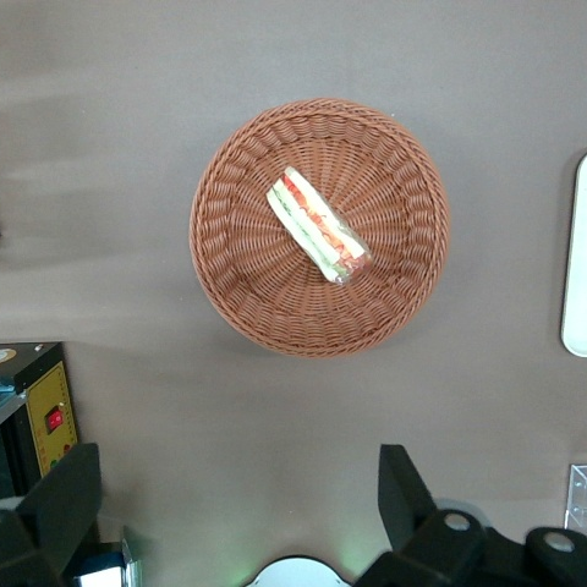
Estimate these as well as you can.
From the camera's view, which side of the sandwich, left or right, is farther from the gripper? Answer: Right.
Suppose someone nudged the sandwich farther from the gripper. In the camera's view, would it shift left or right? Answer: Right.
